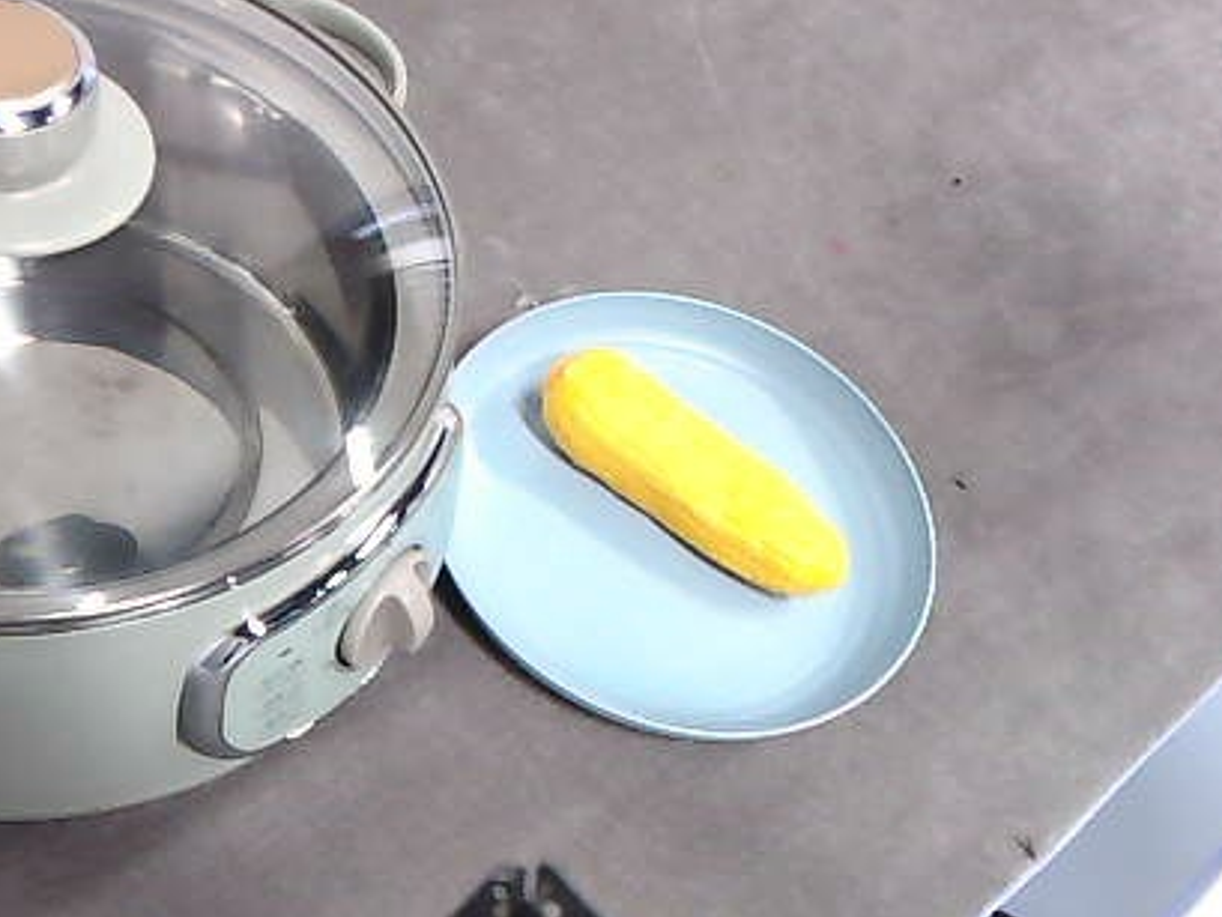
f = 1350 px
1. How far does the corn extend at its longest? Reply in plain English.
I'd say 5.3 inches.
2. Length of the straight line joining the plate at (616, 619) and the corn at (616, 419)? Reply in plain English.
Looks like 3.0 inches.
3. Set the gripper width for the corn: how wide is it? Reply in plain English.
Probably around 1.7 inches.
